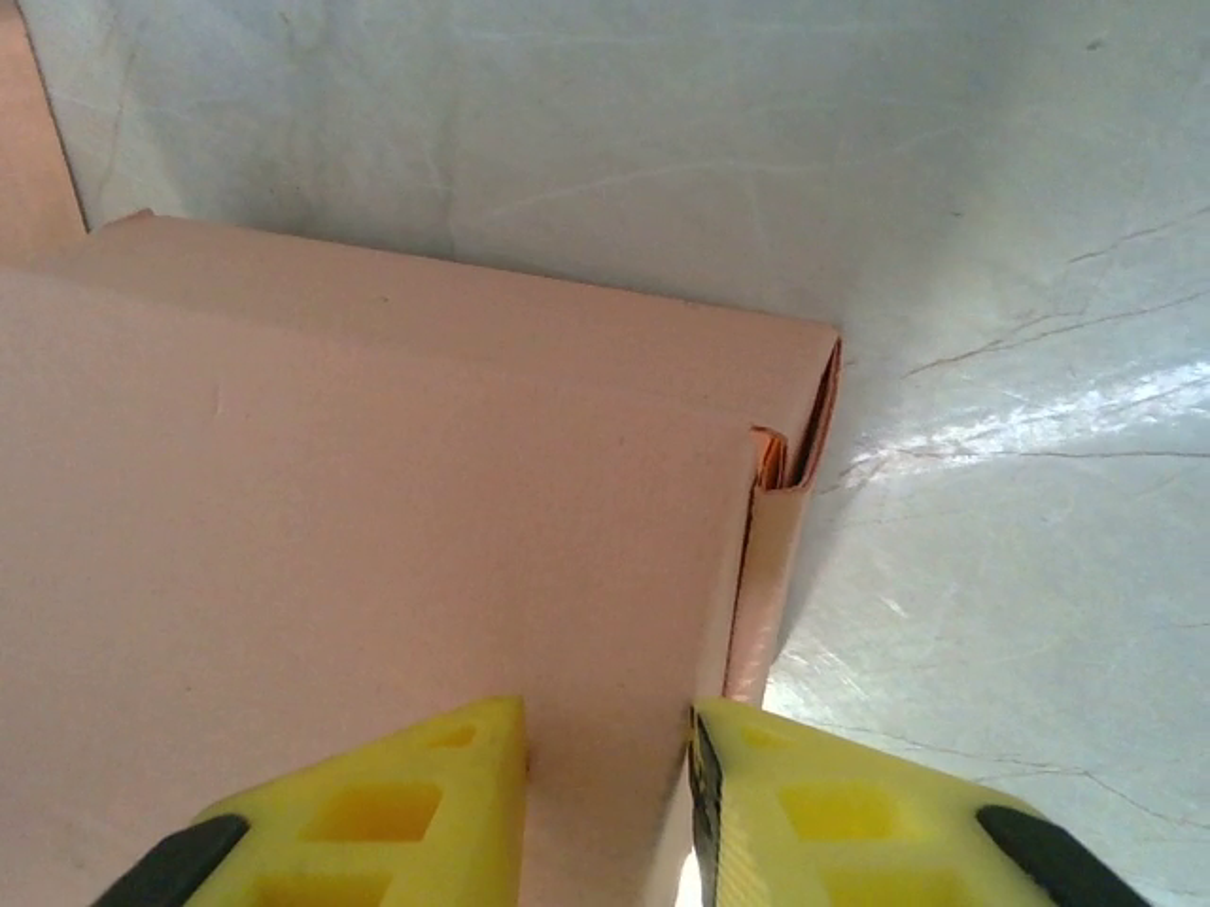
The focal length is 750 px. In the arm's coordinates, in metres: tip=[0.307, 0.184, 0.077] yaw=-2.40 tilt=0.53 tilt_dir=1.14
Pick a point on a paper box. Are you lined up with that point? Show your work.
Paper box: at (333, 492)
Spot straight below the gripper: (608, 735)
Error right in the image ≈ -0.047 m
Error up in the image ≈ 0.016 m
Image right, in the arm's axes = (cos(yaw), sin(yaw)) = (cos(-2.40), sin(-2.40)) = (-0.737, -0.675)
Image up, in the arm's axes = (-sin(yaw), cos(yaw)) = (0.675, -0.737)
Move = error right × image right + error up × image up = -0.047 × (-0.737, -0.675) + 0.016 × (0.675, -0.737) = (0.045, 0.020) m
Goal = tip + move = (0.307, 0.184) + (0.045, 0.020) = (0.352, 0.204) m
Length of the move = √(0.045² + 0.020²) = 0.049 m
Lined up (within 0.02 m)? 0.049 ≥ 0.02, so no
